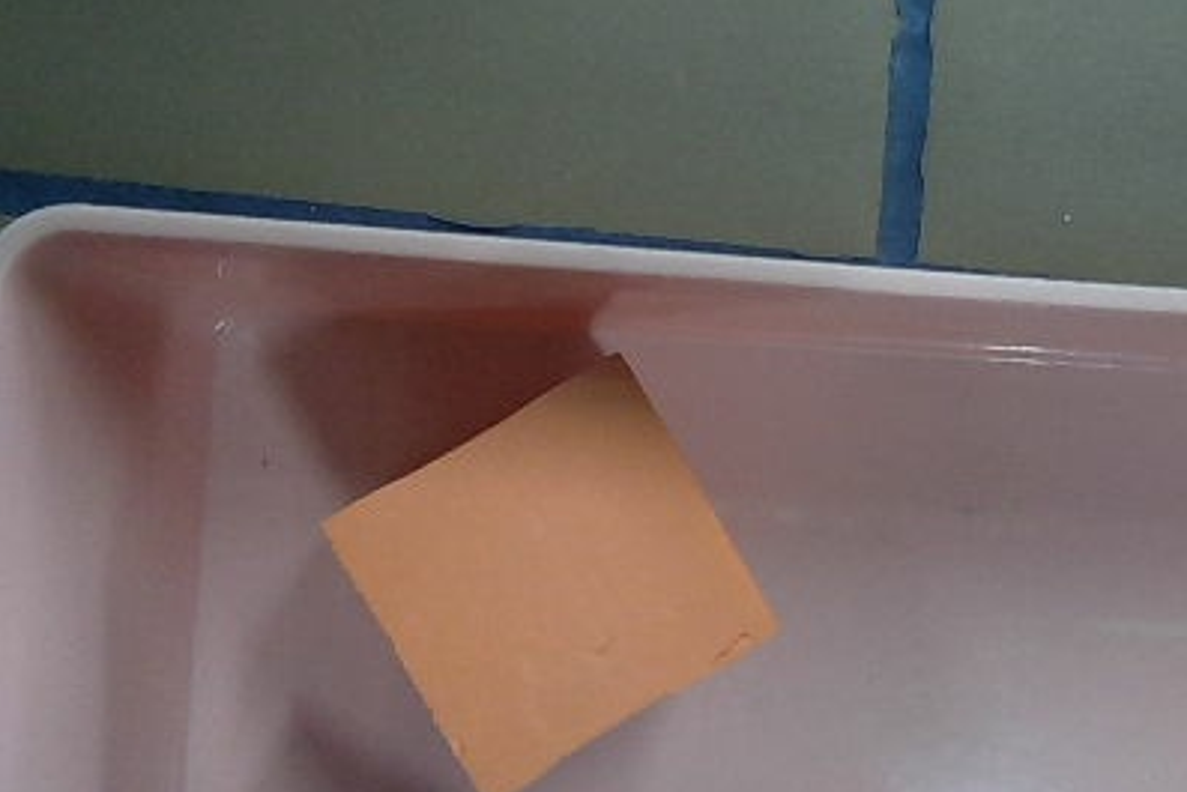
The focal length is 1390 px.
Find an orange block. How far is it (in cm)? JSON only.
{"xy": [551, 572], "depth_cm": 25.6}
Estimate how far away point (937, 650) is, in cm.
32.5
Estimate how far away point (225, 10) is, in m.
0.31
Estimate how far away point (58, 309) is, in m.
0.23
